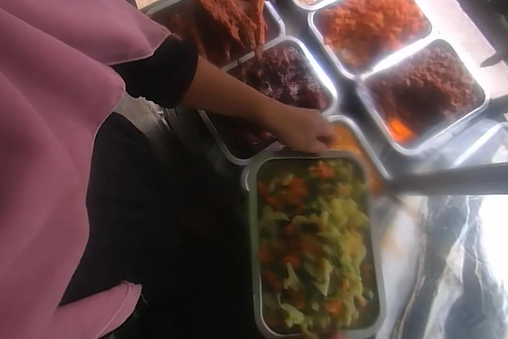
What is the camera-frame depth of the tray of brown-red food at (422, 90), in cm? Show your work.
Edges: (376, 126), (465, 66)
Real span across the view ≈ 22.1 cm
Span in pixels = √((465 - 376)² + (126 - 66)²) = 107 px
Focal length ≈ 310 px
Depth = focal length · real span / span in pixels = 310 · 22.1 / 107 = 64.0 cm
